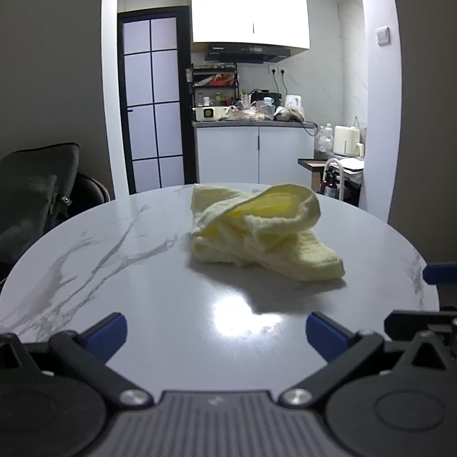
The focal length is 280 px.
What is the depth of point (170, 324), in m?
0.23
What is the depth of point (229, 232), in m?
0.30
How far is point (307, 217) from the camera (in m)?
0.26
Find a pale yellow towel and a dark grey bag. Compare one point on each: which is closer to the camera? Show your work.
Pale yellow towel: pixel (238, 227), depth ≈ 29.7 cm
Dark grey bag: pixel (25, 193), depth ≈ 65.0 cm
Comparison: 29.7 < 65.0
Closer to the camera: pale yellow towel
